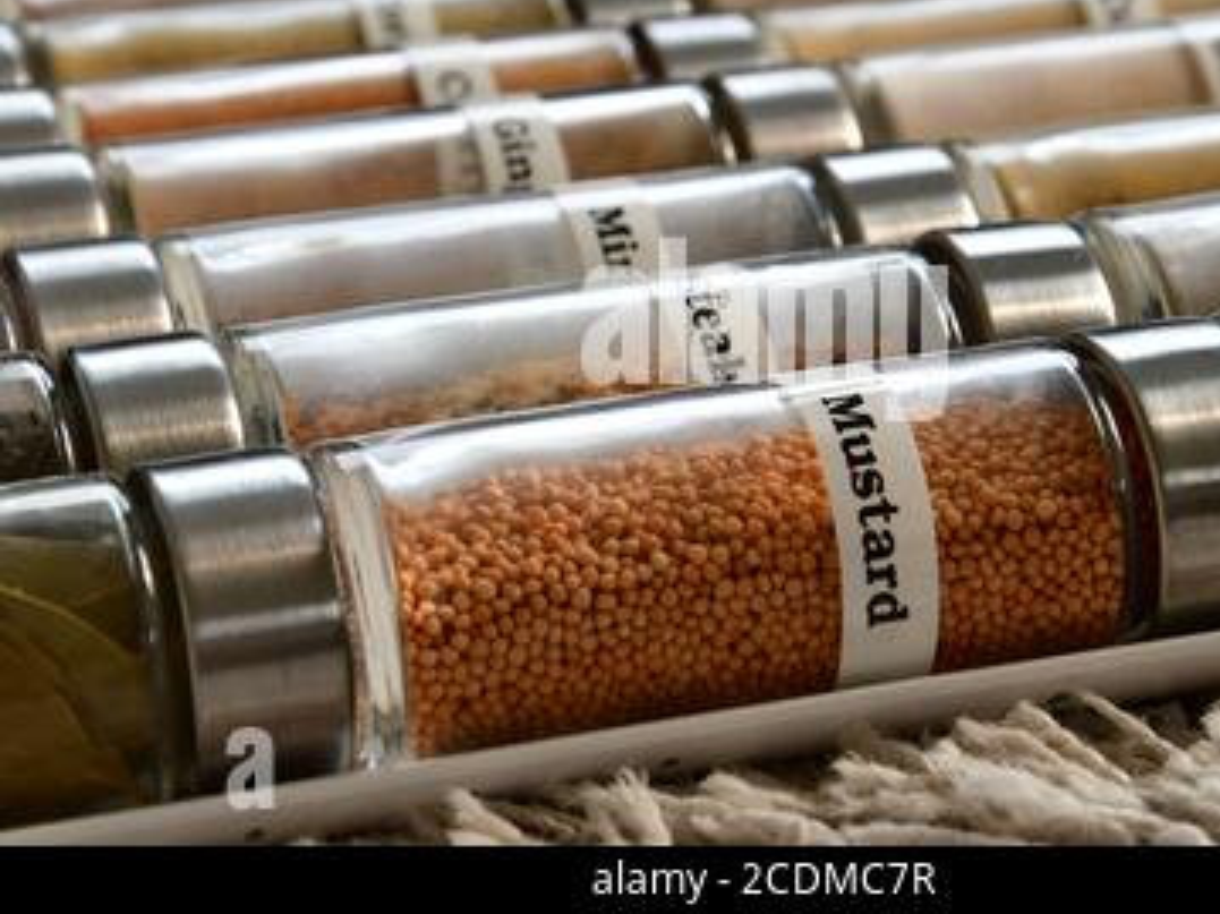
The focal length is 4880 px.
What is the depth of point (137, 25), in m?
0.82
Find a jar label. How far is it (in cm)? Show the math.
Pixel: (878, 528)
Edges: (851, 382), (902, 674)
Size in pixels = √((902 - 851)² + (674 - 382)²) = 296 px
Real size ≈ 3.7 cm
Depth = focal length · real size / size in pixels = 4880 · 3.7 / 296 = 61.0 cm
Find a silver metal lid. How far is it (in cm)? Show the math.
Pixel: (253, 609)
Edges: (219, 460), (293, 776)
Size in pixels = √((293 - 219)² + (776 - 460)²) = 325 px
Real size ≈ 3.9 cm
Depth = focal length · real size / size in pixels = 4880 · 3.9 / 325 = 58.6 cm
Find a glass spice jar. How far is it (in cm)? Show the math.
Pixel: (477, 151)
Edges: (103, 185), (851, 110)
Size in pixels = √((851 - 103)² + (185 - 110)²) = 752 px
Real size ≈ 11.5 cm
Depth = focal length · real size / size in pixels = 4880 · 11.5 / 752 = 74.6 cm
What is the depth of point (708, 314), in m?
0.67
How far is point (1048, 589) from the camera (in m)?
0.62
